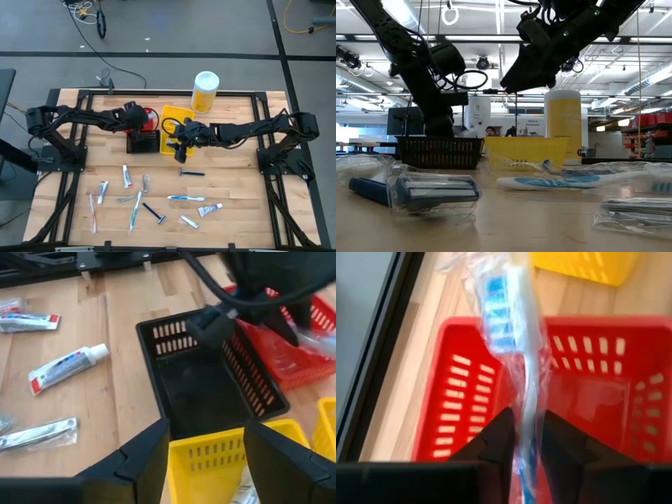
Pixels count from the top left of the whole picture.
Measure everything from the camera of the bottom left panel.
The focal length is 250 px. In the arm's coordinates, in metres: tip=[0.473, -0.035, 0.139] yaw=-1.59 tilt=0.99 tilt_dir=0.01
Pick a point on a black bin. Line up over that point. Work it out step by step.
Black bin: at (206, 392)
Going straight down, the gripper lands at: (206, 501)
Error right in the image ≈ 0.004 m
Error up in the image ≈ 0.118 m
Image right, in the arm's axes = (cos(yaw), sin(yaw)) = (cos(-1.59), sin(-1.59)) = (-0.019, -1.000)
Image up, in the arm's axes = (-sin(yaw), cos(yaw)) = (1.000, -0.019)
Move = error right · image right + error up · image up = 0.004 · (-0.019, -1.000) + 0.118 · (1.000, -0.019) = (0.118, -0.006) m
Goal = tip + move = (0.473, -0.035) + (0.118, -0.006) = (0.591, -0.041) m
Length of the move = √(0.118² + (-0.006)²) = 0.118 m
Already lined up (within 0.02 m)? 0.118 ≥ 0.02, so no
